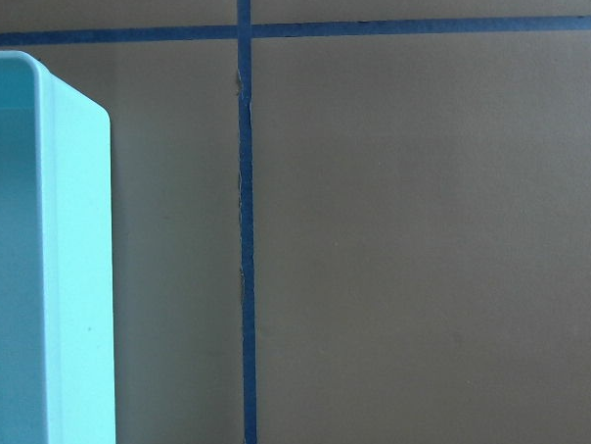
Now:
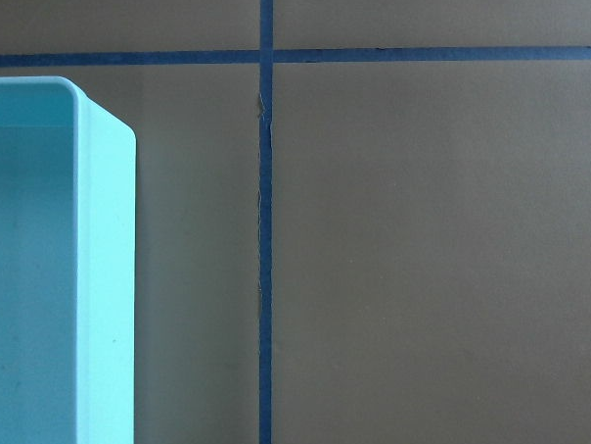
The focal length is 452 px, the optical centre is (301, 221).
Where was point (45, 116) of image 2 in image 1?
[12, 96]
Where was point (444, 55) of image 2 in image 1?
[430, 27]
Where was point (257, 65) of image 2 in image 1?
[235, 41]
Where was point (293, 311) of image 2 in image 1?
[276, 296]
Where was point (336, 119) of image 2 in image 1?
[318, 96]
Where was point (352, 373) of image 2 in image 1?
[339, 359]
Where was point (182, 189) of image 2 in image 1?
[159, 172]
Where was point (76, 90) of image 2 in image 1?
[37, 66]
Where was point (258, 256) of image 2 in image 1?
[240, 240]
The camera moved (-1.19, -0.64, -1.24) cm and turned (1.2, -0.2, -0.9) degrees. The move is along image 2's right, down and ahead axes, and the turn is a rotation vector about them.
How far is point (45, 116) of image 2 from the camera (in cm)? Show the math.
Match in image 1: (12, 96)
Lens distortion: small
Corrected for the turn = (12, 96) rotated by (-1.2, 0.2, 0.9) degrees = (18, 102)
Disparity in x = 18 − 45 = -27 px
Pixels from centre = 18 − 301 = -283 px
Depth = (focal length × move right − pixels from centre × move ahead) ÷ disparity = (452 × (-1.19) − (-283) × (-1.24)) ÷ (-27) = (-537.88 − 350.92) ÷ (-27) = -888.8 ÷ (-27) = 32.9 cm
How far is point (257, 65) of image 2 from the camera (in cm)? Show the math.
Match in image 1: (235, 41)
Lens distortion: small
Corrected for the turn = (235, 41) rotated by (-1.2, 0.2, 0.9) degrees = (240, 51)
Disparity in x = 240 − 257 = -17 px
Pixels from centre = 240 − 301 = -61 px
Depth = (focal length × move right − pixels from centre × move ahead) ÷ disparity = (452 × (-1.19) − (-61) × (-1.24)) ÷ (-17) = (-537.88 − 75.64) ÷ (-17) = -613.52 ÷ (-17) = 36.1 cm
